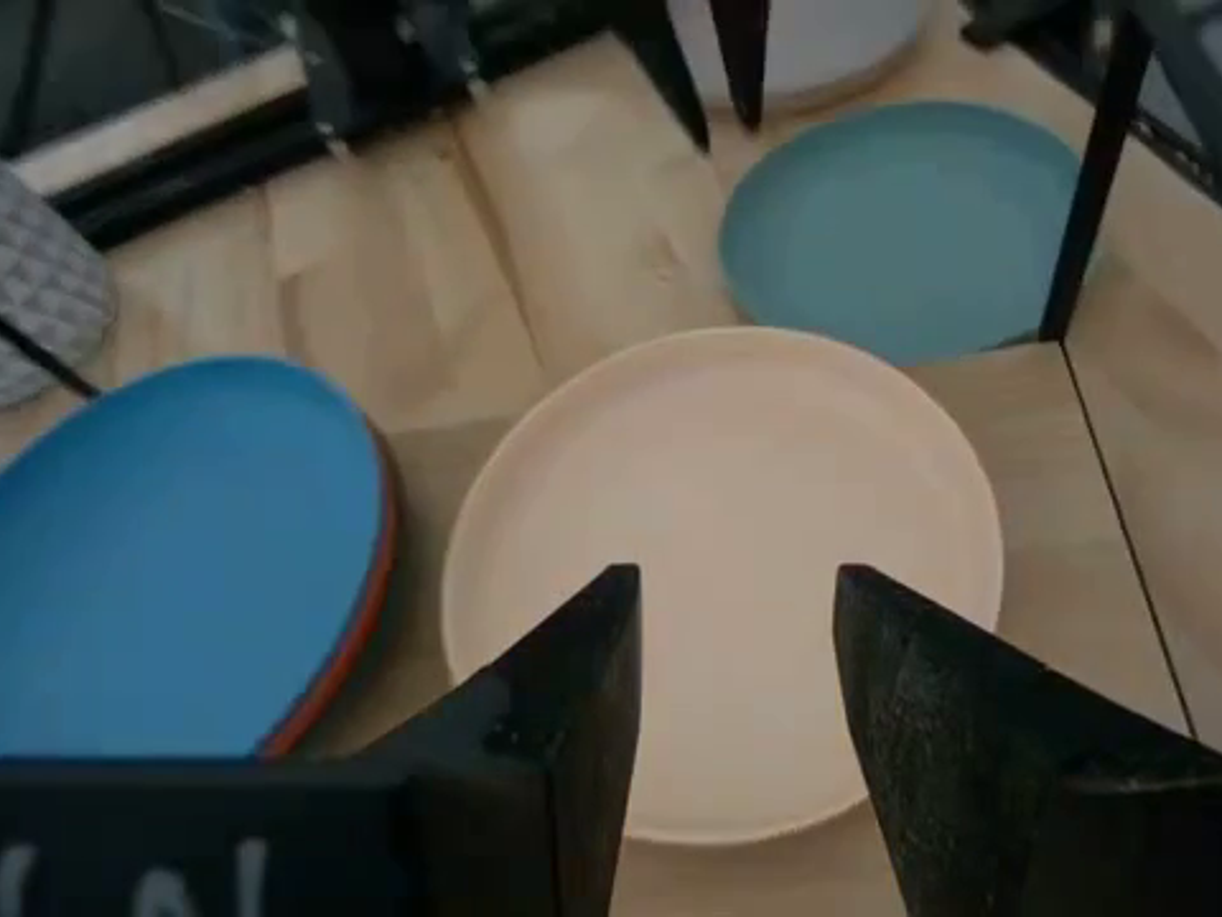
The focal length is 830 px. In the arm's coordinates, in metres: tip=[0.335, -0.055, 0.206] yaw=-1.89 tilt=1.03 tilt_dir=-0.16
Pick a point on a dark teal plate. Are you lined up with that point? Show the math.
Dark teal plate: pixel (894, 217)
Going straight down, the gripper lands at: (854, 873)
Gap right in the picture ≈ 0.059 m
Gap up in the picture ≈ 0.320 m
Picture right, in the arm's axes = (cos(yaw), sin(yaw)) = (cos(-1.89), sin(-1.89)) = (-0.314, -0.949)
Picture up, in the arm's axes = (-sin(yaw), cos(yaw)) = (0.949, -0.314)
Move = gap right × picture right + gap up × picture up = 0.059 × (-0.314, -0.949) + 0.320 × (0.949, -0.314) = (0.285, -0.156) m
New position = tip + move = (0.335, -0.055) + (0.285, -0.156) = (0.620, -0.211) m
Distance to move = √(0.285² + (-0.156)²) = 0.325 m
Lined up (within 0.02 m)? 0.325 ≥ 0.02, so no
